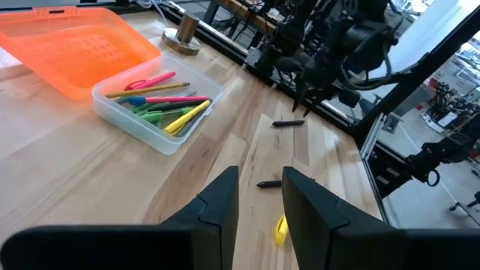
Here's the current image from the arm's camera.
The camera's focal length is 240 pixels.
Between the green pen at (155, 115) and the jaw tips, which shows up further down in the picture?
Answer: the jaw tips
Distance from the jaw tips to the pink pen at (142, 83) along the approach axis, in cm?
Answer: 30
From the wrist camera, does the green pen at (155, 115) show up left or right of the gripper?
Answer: left
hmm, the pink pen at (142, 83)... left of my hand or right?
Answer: left
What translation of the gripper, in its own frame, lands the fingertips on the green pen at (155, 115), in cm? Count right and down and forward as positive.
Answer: -13, 3, 24
